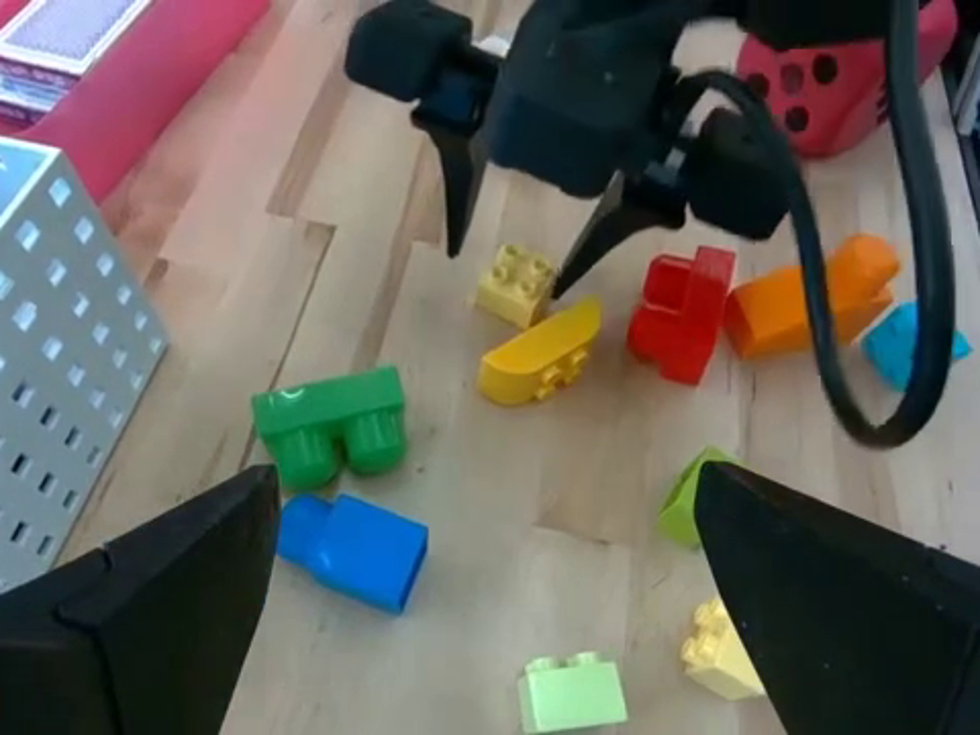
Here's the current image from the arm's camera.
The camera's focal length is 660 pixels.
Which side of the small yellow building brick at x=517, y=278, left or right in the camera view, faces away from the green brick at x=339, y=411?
right
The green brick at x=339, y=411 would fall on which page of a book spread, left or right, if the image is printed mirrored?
right
